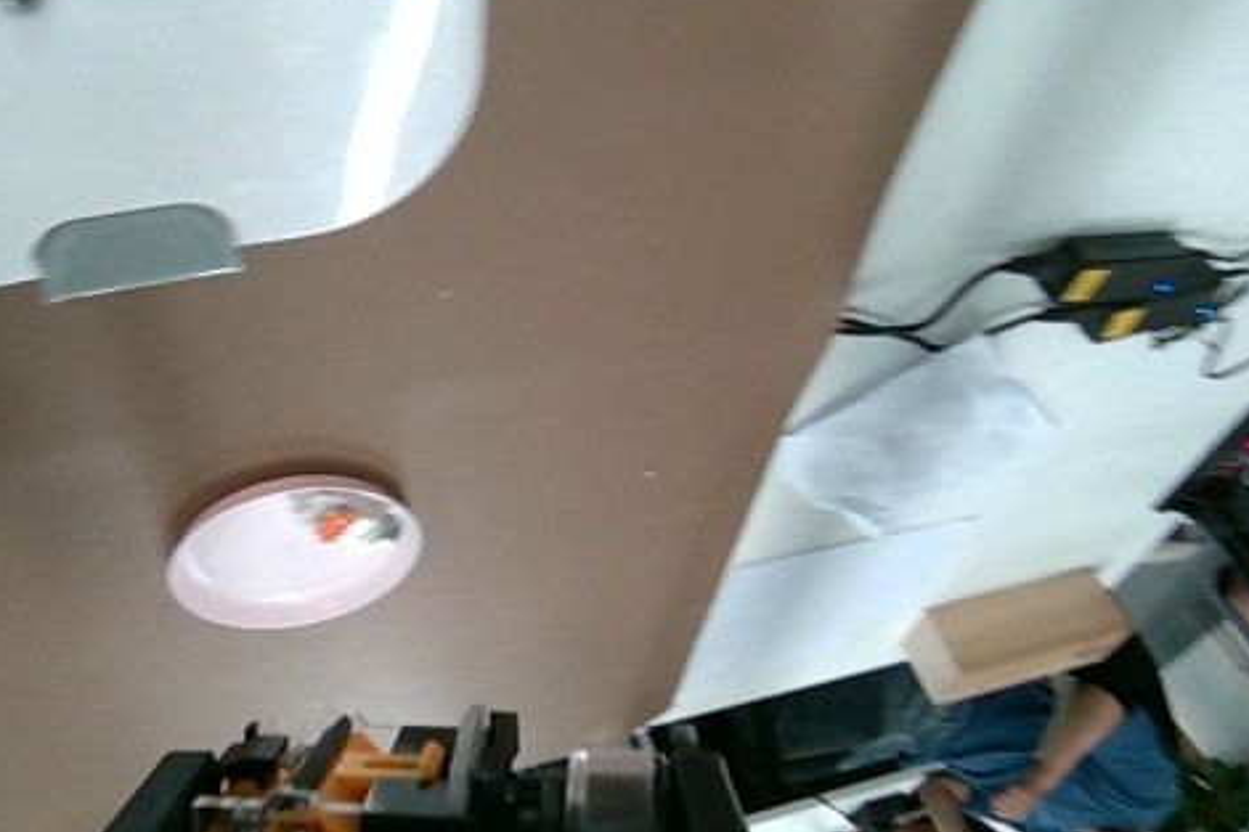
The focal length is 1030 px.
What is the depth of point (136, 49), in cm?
29.0
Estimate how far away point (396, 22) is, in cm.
30.8
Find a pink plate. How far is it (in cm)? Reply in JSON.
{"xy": [293, 549], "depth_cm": 74.4}
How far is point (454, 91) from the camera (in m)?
0.334
